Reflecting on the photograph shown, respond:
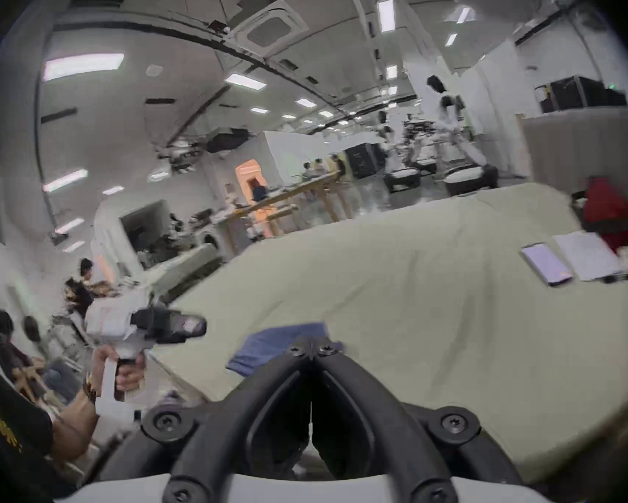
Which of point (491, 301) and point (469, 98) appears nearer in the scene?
point (491, 301)

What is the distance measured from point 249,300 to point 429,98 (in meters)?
6.218

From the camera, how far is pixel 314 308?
1.786 feet

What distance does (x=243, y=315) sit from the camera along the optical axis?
2.125 ft

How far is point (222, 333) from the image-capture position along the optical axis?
576 millimetres

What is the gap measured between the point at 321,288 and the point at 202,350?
0.413m

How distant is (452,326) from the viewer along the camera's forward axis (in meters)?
0.313

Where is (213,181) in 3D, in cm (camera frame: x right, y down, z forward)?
(-400.9, -280.1, 742.7)

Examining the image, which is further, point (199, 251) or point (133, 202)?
point (133, 202)

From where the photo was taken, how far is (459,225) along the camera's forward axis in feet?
2.104

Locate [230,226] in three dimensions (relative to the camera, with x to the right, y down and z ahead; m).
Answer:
(-1.222, -0.363, 2.878)

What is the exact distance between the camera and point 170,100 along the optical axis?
441.2cm

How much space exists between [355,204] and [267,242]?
9.485 ft

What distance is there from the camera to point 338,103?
747.7cm

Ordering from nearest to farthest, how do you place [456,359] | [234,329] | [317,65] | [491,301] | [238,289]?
[456,359] → [491,301] → [234,329] → [238,289] → [317,65]

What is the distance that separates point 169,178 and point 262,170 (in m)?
3.585

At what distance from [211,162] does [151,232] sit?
3.611 meters

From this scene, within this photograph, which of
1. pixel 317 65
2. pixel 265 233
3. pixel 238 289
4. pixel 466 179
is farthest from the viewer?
pixel 317 65

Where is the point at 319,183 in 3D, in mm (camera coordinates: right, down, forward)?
(58, -675, 2022)

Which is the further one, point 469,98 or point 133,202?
point 133,202

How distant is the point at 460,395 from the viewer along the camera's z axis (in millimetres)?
197

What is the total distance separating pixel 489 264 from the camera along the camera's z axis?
399 mm

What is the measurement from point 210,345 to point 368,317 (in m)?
0.459
